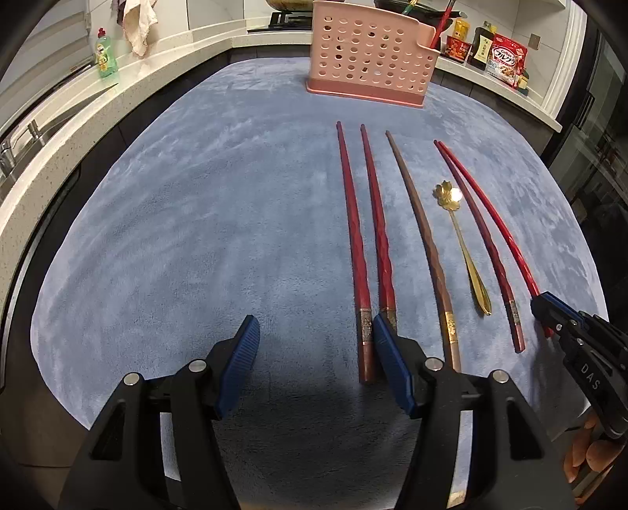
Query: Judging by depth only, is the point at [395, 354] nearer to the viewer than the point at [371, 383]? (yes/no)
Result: yes
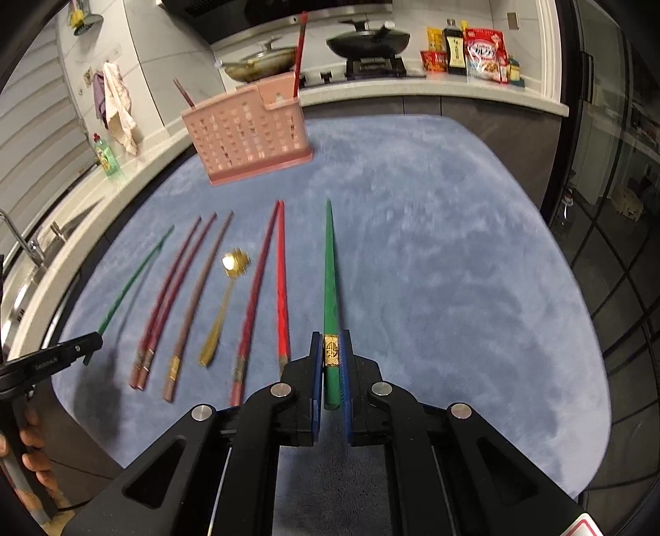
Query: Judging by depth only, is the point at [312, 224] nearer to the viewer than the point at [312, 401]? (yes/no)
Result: no
